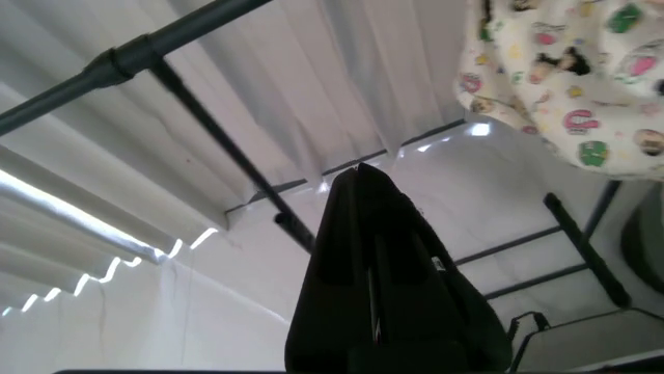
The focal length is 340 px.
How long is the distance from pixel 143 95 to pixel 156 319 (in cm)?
103.2

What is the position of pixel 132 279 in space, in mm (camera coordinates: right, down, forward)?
(-1040, 484, 1747)

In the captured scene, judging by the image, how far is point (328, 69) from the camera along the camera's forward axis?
1283 mm

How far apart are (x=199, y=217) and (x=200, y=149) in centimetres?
34.6

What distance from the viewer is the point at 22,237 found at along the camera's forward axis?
4.903ft

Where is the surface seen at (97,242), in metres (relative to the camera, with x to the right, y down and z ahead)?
(-1.126, 0.264, 1.601)

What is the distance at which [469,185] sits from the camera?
1.368 meters

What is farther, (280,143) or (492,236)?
(280,143)

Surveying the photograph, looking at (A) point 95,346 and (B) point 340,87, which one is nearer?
(B) point 340,87

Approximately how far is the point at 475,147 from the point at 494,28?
3.124 feet

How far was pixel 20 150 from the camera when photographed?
1152mm

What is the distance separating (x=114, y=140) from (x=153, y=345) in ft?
3.042

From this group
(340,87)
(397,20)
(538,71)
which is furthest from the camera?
(340,87)

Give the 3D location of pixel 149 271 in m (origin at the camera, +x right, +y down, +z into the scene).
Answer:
(-0.938, 0.436, 1.733)

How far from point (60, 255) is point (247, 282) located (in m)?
0.981

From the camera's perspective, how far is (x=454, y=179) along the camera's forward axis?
140.6 centimetres

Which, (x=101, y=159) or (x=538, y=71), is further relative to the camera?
(x=101, y=159)

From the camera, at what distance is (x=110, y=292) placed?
175.7 centimetres

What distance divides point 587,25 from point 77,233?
1.927 metres

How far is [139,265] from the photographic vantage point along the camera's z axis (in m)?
1.779

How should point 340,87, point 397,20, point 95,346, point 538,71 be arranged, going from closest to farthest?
1. point 538,71
2. point 397,20
3. point 340,87
4. point 95,346

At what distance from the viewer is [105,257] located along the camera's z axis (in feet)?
5.684

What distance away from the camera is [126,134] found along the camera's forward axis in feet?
4.260
